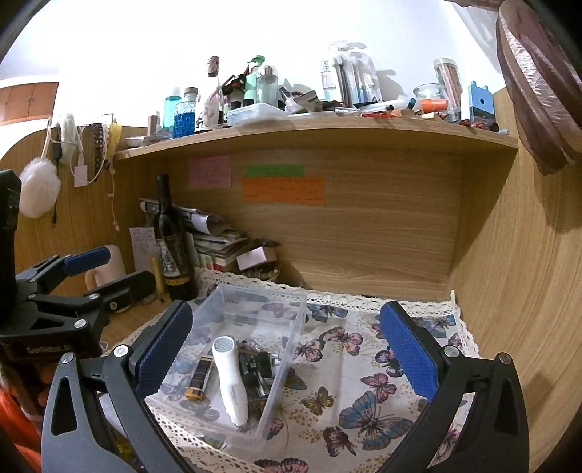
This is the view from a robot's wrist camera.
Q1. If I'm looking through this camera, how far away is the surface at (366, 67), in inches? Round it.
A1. about 13 inches

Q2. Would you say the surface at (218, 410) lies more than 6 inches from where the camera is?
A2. yes

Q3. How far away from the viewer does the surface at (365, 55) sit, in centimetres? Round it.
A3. about 32 centimetres

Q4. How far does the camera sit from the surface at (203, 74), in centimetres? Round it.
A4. about 50 centimetres

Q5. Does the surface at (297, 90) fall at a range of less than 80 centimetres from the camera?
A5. yes

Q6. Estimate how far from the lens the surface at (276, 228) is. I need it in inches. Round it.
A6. about 21 inches

